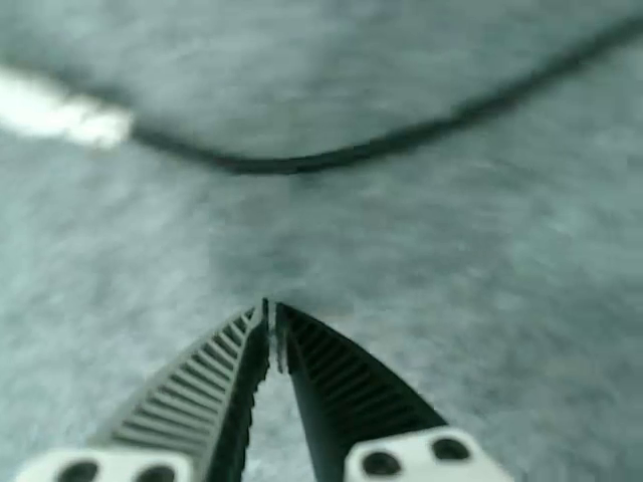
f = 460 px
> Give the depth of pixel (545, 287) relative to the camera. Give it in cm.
I'd estimate 13.3 cm.
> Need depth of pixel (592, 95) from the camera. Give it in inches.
Somewhere near 4.6 in.
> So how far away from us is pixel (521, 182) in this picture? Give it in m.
Depth: 0.126 m.
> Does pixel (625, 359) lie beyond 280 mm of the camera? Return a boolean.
False
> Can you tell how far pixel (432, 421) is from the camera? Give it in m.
0.084 m.
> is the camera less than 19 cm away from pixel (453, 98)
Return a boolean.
True
